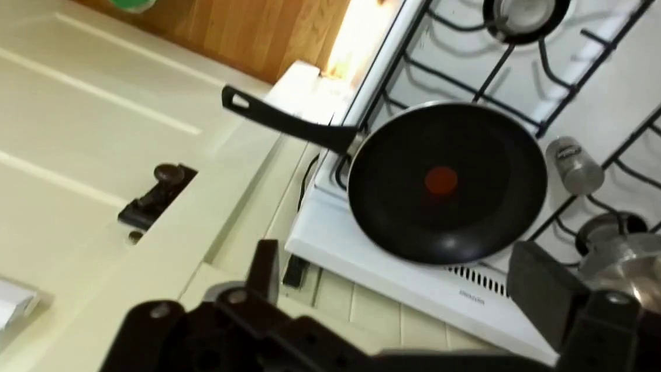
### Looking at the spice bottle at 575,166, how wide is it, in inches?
Maybe 1.8 inches.

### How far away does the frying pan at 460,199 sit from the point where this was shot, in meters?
Estimated at 0.625 meters.

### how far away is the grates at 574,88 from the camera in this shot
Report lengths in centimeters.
Its depth is about 57.5 centimeters.

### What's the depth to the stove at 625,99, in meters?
Depth: 0.571 meters.

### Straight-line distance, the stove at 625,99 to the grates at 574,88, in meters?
Straight line: 0.067 meters.

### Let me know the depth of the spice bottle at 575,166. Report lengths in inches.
I'd say 21.1 inches.

